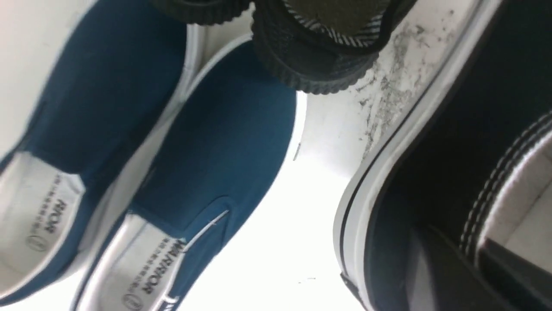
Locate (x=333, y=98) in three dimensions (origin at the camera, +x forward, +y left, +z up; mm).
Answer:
(328, -48, 51)

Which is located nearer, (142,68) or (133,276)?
(142,68)

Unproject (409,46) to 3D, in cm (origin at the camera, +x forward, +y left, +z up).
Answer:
(32.6, -11.0, 9.3)

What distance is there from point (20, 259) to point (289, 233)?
0.703ft

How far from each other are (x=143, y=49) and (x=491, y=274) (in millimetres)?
254

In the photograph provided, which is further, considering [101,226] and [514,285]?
[101,226]

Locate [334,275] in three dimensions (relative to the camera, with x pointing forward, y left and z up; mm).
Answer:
(343, -51, -101)

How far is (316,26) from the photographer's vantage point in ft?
0.559

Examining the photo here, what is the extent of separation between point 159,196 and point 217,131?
5.9 centimetres

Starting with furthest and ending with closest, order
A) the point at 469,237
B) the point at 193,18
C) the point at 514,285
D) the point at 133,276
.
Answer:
the point at 133,276 → the point at 193,18 → the point at 469,237 → the point at 514,285

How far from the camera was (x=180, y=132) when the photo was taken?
0.890ft

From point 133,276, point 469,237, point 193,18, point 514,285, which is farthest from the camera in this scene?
point 133,276

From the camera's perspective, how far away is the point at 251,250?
0.339m

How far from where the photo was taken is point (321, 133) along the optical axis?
13.03 inches

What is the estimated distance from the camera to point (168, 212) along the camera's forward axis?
0.810 feet

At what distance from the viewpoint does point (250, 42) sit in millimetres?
278

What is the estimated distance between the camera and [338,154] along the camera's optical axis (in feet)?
1.093

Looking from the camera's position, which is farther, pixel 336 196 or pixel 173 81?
pixel 336 196

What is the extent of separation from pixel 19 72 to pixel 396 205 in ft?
1.072

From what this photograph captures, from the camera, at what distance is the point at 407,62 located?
0.327 metres

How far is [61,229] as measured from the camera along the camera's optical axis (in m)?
0.306

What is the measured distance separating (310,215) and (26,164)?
0.222 m
